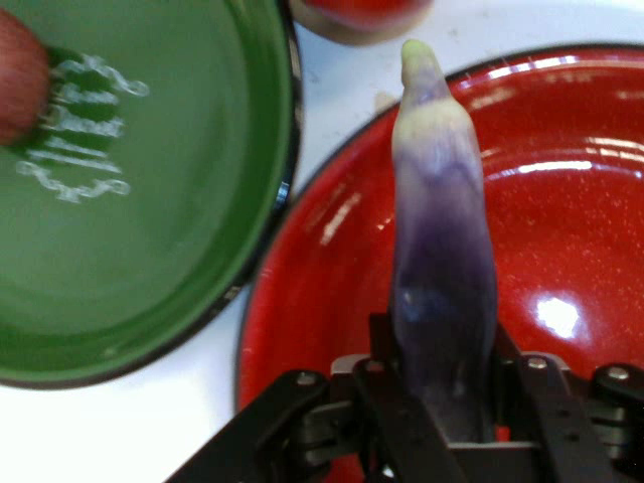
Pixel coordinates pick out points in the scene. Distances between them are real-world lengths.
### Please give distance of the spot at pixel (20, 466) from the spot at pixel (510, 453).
The spot at pixel (20, 466) and the spot at pixel (510, 453) are 24.2 centimetres apart.

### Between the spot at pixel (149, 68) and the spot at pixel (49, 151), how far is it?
The segment joining the spot at pixel (49, 151) and the spot at pixel (149, 68) has a length of 5.7 centimetres.

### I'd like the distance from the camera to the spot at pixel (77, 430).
The range from the camera to the spot at pixel (77, 430) is 26.7 centimetres.

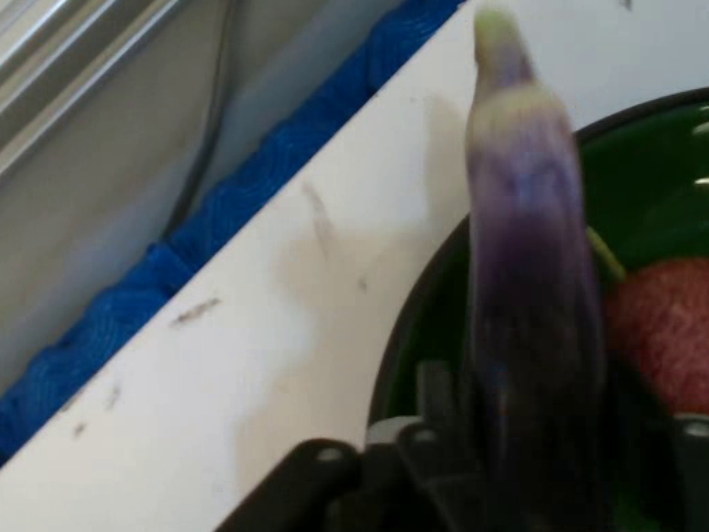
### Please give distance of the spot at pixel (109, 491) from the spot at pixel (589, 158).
The spot at pixel (109, 491) and the spot at pixel (589, 158) are 19.7 centimetres apart.

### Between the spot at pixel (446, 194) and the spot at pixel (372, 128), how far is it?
The segment joining the spot at pixel (372, 128) and the spot at pixel (446, 194) has a length of 3.8 centimetres.

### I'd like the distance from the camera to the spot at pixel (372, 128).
The range from the camera to the spot at pixel (372, 128) is 30.4 centimetres.

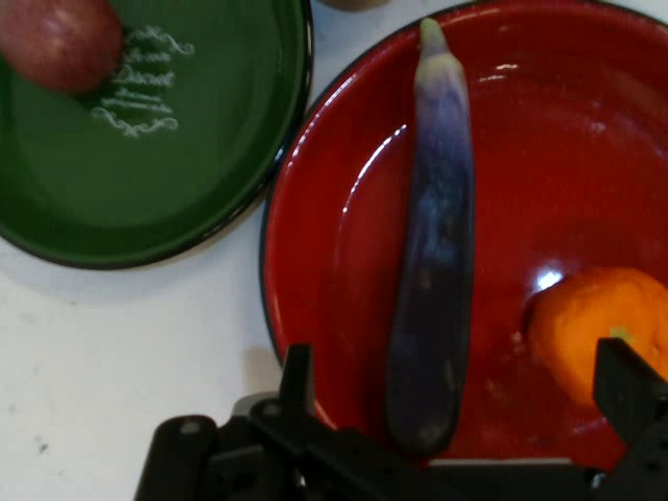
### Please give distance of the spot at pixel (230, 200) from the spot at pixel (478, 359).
The spot at pixel (230, 200) and the spot at pixel (478, 359) are 14.8 centimetres apart.

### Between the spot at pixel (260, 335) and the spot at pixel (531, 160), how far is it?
The segment joining the spot at pixel (531, 160) and the spot at pixel (260, 335) has a length of 16.9 centimetres.

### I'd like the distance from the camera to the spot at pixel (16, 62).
The range from the camera to the spot at pixel (16, 62) is 32.8 centimetres.

